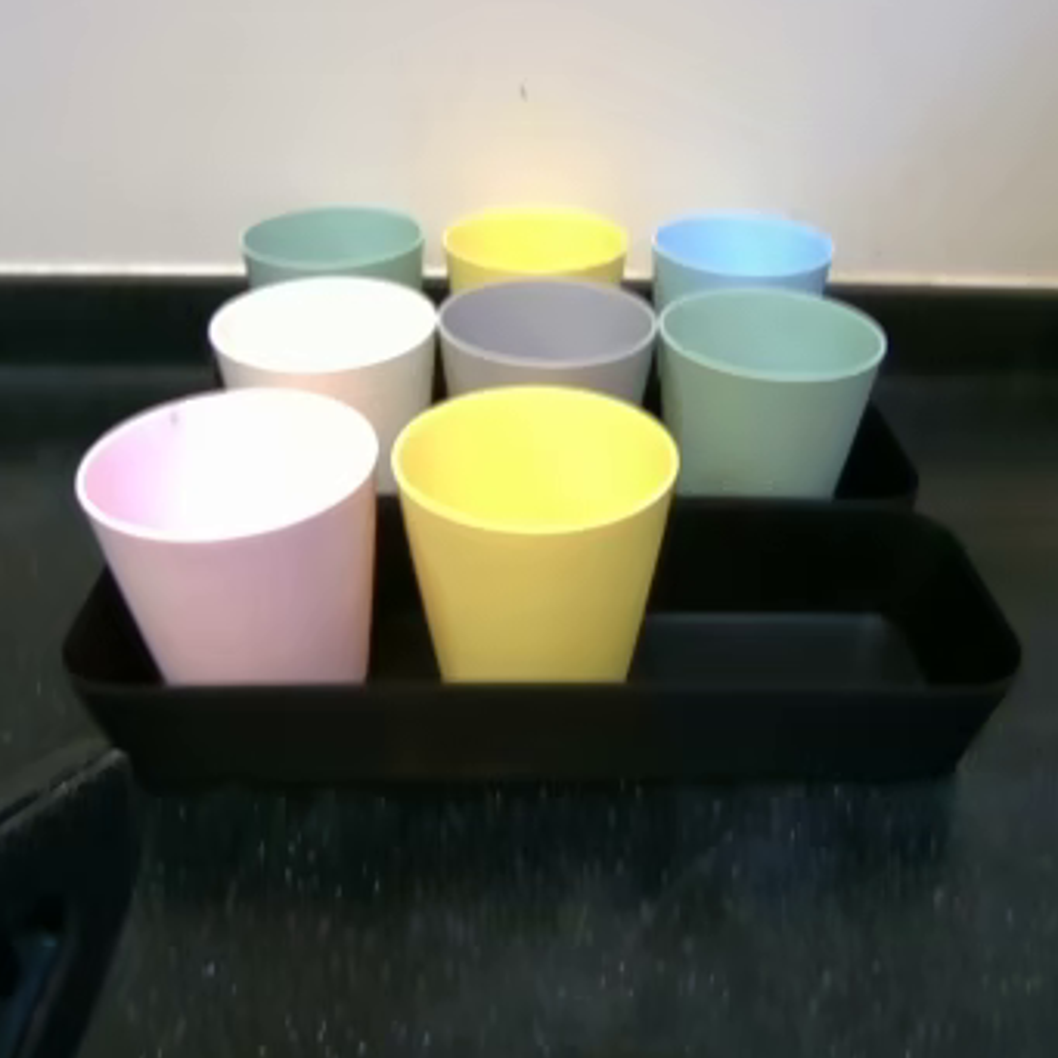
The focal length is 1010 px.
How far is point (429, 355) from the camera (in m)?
0.333
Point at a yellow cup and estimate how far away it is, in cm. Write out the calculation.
Position in the image: (538, 466)
Edge pixels: (536, 386), (536, 677)
Size in the image = 677 - 386 = 291 px
Real size: about 8.3 cm
Depth = focal length * real size / size in the image = 1010 * 8.3 / 291 = 28.8 cm
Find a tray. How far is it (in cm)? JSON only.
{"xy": [826, 646], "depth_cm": 33.2}
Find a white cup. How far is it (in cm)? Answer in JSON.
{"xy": [330, 336], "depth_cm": 35.3}
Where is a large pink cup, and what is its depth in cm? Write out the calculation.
Position in the image: (221, 485)
Edge pixels: (225, 392), (230, 681)
Size in the image = sqrt((230 - 225)^2 + (681 - 392)^2) = 289 px
Real size: about 7.9 cm
Depth = focal length * real size / size in the image = 1010 * 7.9 / 289 = 27.6 cm
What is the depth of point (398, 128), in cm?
43.9
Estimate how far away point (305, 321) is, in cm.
35.4
